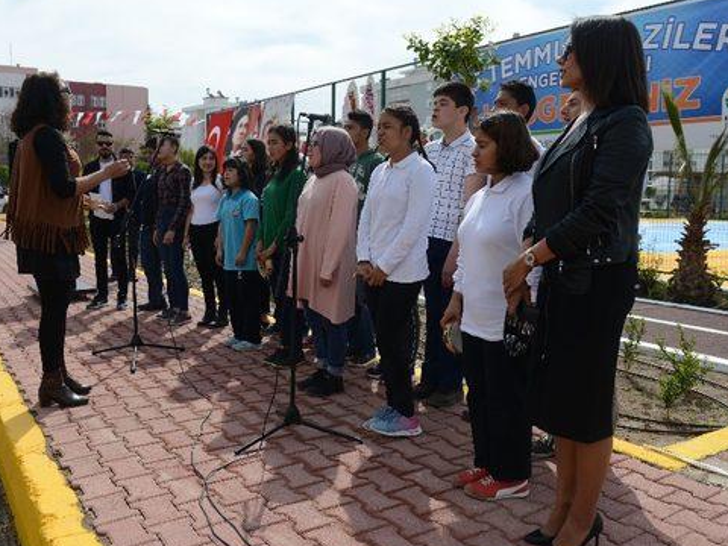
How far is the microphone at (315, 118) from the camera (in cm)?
412.7
